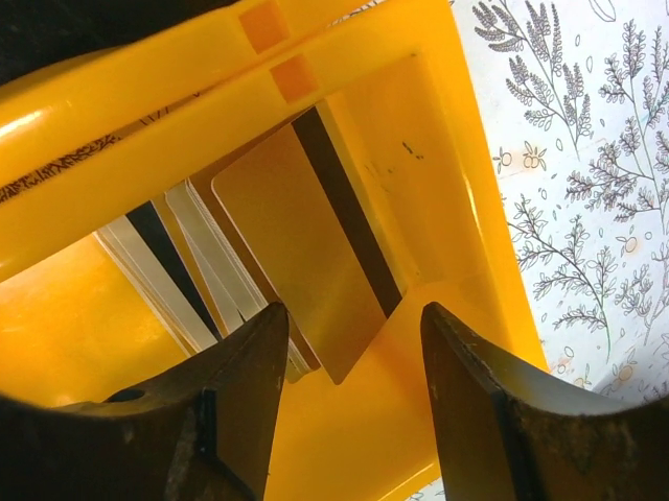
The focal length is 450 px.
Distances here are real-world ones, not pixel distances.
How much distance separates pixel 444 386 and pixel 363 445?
1.88 inches

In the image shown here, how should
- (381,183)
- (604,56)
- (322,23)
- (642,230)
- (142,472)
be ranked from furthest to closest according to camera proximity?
1. (642,230)
2. (604,56)
3. (381,183)
4. (322,23)
5. (142,472)

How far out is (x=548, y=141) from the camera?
0.663 ft

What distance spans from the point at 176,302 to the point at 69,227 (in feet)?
0.282

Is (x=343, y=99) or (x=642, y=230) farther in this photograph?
(x=642, y=230)

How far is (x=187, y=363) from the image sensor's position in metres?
0.094

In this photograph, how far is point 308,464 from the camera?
5.57 inches

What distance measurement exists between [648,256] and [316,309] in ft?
0.700

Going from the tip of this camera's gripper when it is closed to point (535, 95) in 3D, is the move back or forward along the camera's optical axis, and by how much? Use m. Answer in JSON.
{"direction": "forward", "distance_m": 0.043}

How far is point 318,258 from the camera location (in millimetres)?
151

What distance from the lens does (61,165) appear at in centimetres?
7.2

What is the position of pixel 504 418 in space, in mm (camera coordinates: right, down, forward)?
(24, 24, 62)

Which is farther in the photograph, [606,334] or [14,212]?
[606,334]

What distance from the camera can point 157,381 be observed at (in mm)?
85

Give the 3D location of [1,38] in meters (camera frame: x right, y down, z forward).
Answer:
(-0.083, -0.053, 0.117)

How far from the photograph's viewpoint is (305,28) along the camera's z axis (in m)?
0.078

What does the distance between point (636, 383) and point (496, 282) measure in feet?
0.822

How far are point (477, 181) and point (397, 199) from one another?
0.040 metres

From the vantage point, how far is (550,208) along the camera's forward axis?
21.5 cm

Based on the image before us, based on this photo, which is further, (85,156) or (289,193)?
(289,193)

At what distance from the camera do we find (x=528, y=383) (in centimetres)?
7.7

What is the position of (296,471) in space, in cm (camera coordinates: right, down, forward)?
(-1.2, 7.0, 14.2)

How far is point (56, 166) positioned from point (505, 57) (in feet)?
0.560

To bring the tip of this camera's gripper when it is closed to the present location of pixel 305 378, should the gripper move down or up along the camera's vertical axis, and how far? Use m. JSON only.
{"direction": "down", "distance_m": 0.027}

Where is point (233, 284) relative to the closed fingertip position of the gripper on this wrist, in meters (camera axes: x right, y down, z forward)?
(-0.040, -0.009, 0.004)

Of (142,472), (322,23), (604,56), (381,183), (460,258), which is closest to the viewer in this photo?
(142,472)

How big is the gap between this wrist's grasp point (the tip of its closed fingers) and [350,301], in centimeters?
1.2
